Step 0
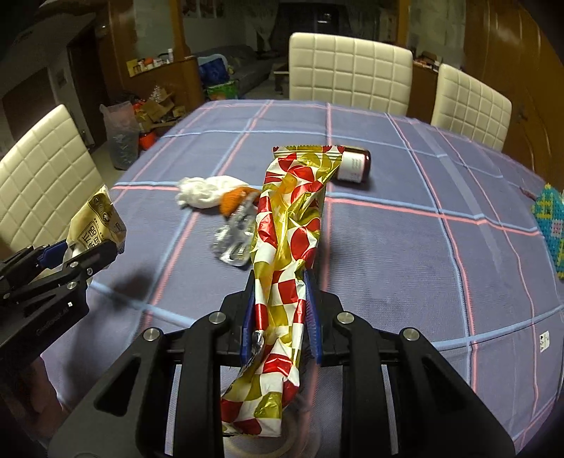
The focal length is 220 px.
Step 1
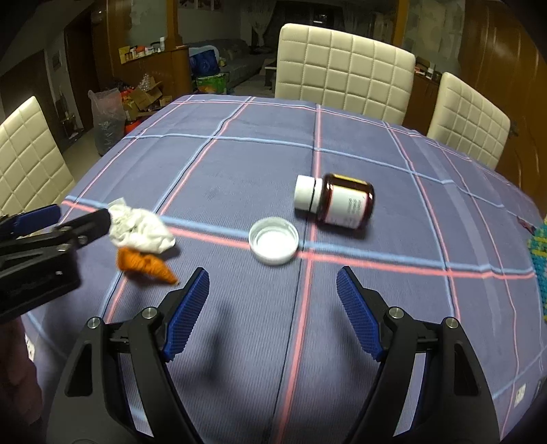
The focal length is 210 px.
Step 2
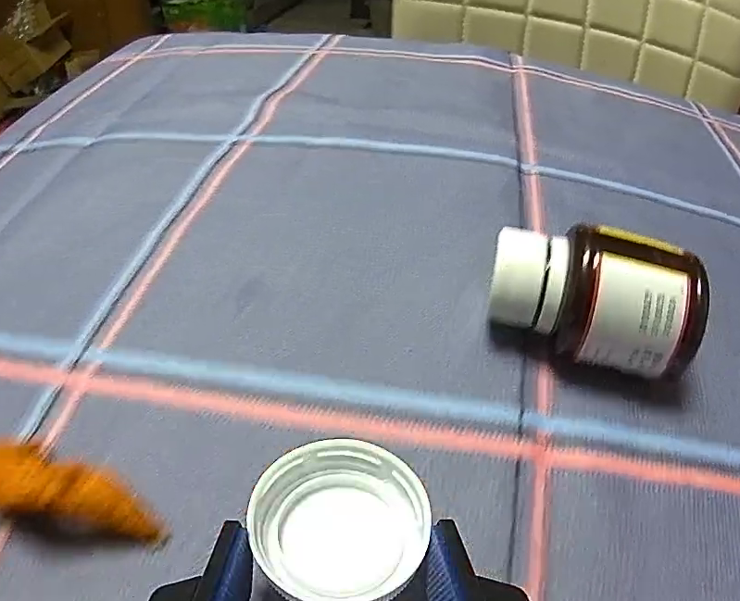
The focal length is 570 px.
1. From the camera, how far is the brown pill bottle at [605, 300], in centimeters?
15.4 centimeters.
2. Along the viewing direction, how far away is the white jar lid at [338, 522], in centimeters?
Around 11.5 centimeters.
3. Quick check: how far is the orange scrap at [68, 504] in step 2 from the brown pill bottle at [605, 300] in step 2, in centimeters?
approx 15.4 centimeters
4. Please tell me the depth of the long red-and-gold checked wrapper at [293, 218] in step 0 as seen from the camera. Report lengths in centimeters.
Roughly 13.0 centimeters.
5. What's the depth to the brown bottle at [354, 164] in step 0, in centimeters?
I'd estimate 23.5 centimeters.
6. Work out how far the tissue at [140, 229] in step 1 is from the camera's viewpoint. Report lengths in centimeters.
Estimated at 14.5 centimeters.
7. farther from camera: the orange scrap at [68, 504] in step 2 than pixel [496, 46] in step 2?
No
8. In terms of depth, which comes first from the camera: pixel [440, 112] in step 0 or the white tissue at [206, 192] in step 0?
The white tissue at [206, 192] in step 0 is closer.
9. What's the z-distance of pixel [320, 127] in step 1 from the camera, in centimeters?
Around 32.4 centimeters.
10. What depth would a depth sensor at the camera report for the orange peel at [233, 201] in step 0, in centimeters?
I'd estimate 21.4 centimeters.
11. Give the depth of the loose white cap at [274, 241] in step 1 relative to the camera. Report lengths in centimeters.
The loose white cap at [274, 241] in step 1 sits about 16.9 centimeters away.
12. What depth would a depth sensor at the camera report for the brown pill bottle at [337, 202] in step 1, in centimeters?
16.1 centimeters from the camera.
